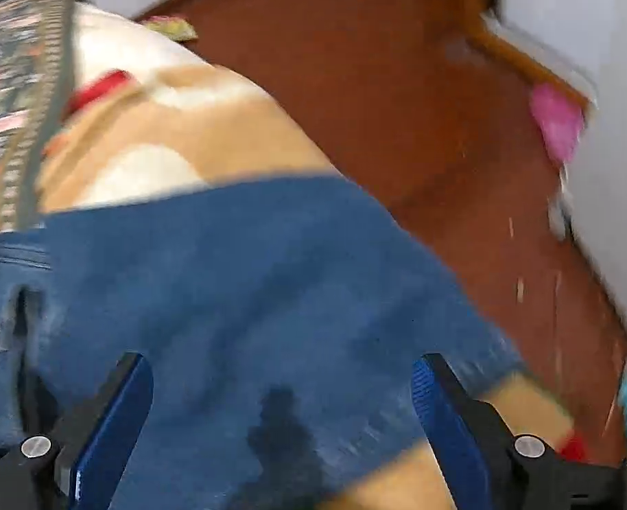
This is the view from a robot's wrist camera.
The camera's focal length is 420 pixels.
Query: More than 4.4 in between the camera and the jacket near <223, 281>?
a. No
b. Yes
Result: b. Yes
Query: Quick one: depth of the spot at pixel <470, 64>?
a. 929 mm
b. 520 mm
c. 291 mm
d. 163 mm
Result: a. 929 mm
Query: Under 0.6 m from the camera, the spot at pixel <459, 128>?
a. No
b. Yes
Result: a. No
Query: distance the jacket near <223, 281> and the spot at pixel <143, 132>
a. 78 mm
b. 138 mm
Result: b. 138 mm
